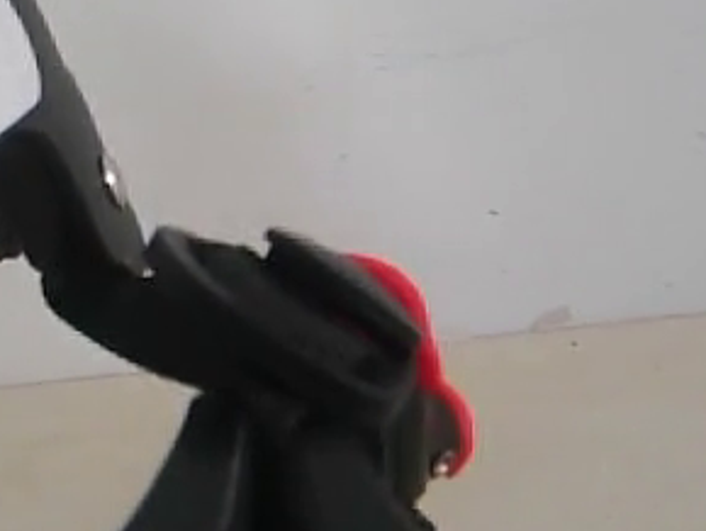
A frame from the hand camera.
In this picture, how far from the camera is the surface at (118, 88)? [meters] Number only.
0.577
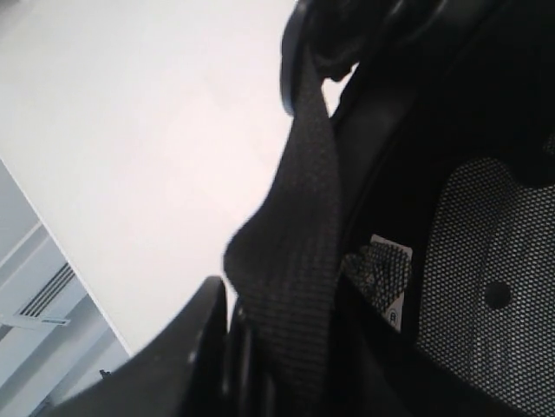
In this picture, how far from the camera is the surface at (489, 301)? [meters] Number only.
0.180
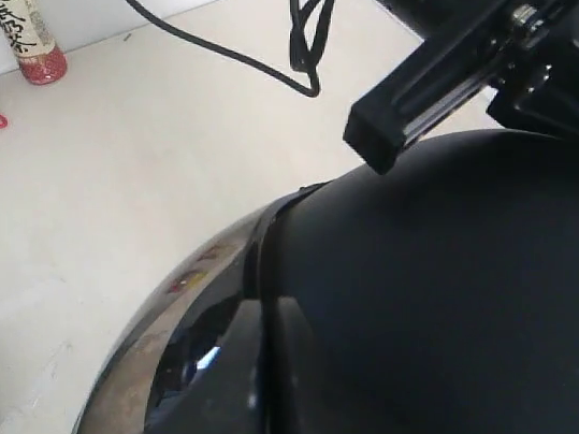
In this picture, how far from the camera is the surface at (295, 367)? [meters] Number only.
0.087
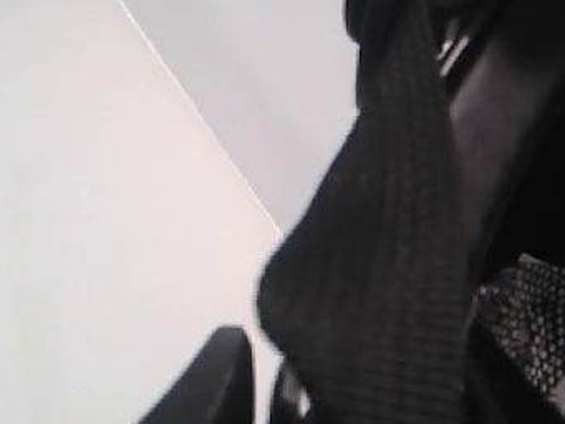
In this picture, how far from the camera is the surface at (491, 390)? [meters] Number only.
0.093
